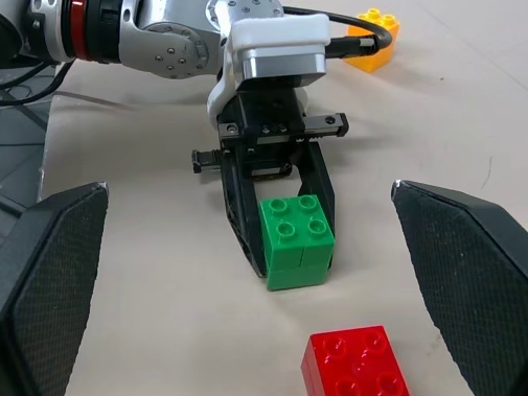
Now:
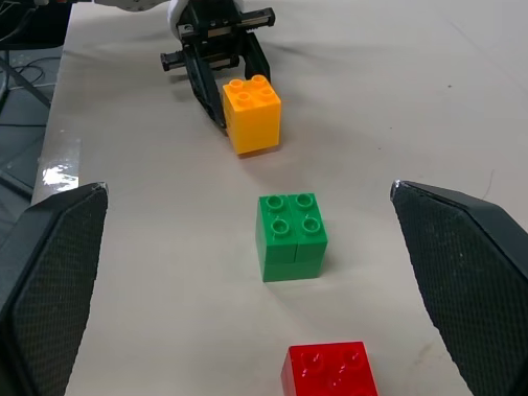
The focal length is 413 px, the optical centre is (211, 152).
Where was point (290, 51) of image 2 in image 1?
hidden
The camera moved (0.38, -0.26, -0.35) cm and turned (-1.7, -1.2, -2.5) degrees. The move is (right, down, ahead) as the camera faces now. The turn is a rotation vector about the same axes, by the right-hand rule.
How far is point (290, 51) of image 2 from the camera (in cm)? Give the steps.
In image 1: hidden, so can't triangulate
Depth ≈ 38.7 cm
